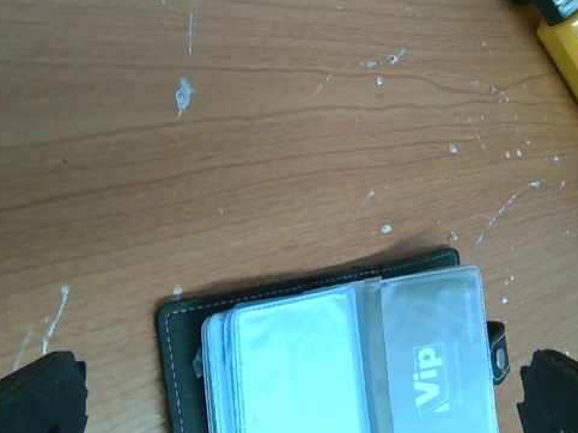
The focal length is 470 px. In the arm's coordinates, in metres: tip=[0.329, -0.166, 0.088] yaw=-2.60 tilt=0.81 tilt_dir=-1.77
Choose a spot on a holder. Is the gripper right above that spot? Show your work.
Holder: at (333, 388)
Where the gripper would land: (173, 339)
Gap right in the image ≈ 0.060 m
Gap up in the image ≈ -0.022 m
Image right, in the arm's axes = (cos(yaw), sin(yaw)) = (cos(-2.60), sin(-2.60)) = (-0.857, -0.516)
Image up, in the arm's axes = (-sin(yaw), cos(yaw)) = (0.516, -0.857)
Move = gap right × image right + gap up × image up = 0.060 × (-0.857, -0.516) + (-0.022) × (0.516, -0.857) = (-0.063, -0.012) m
Goal = tip + move = (0.329, -0.166) + (-0.063, -0.012) = (0.266, -0.178) m
Distance to move = √((-0.063)² + (-0.012)²) = 0.064 m
Lined up (within 0.02 m)? 0.064 ≥ 0.02, so no
